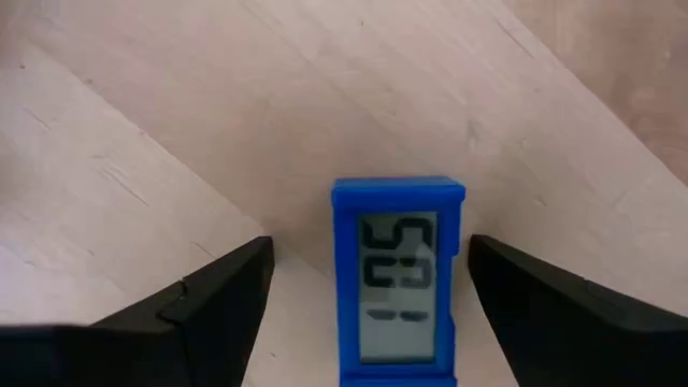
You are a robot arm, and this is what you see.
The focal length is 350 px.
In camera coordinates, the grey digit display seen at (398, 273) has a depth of 86 millimetres.
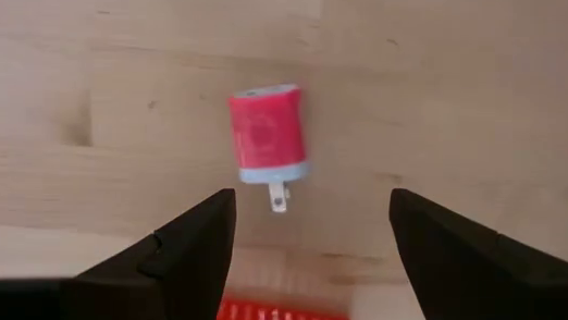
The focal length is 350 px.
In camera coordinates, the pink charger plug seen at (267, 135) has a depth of 136 millimetres.
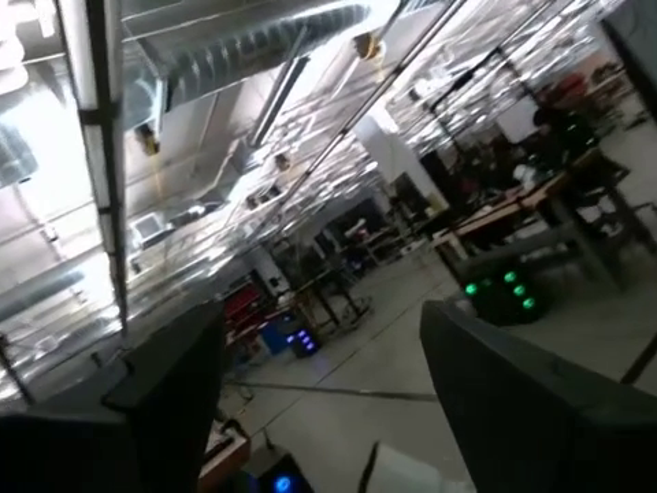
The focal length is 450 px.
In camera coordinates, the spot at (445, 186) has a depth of 4246 millimetres.
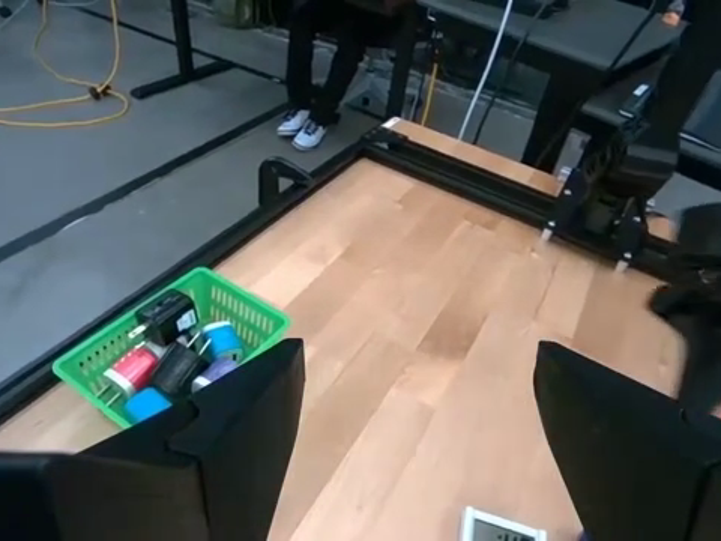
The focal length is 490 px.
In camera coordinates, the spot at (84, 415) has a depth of 400 millimetres.
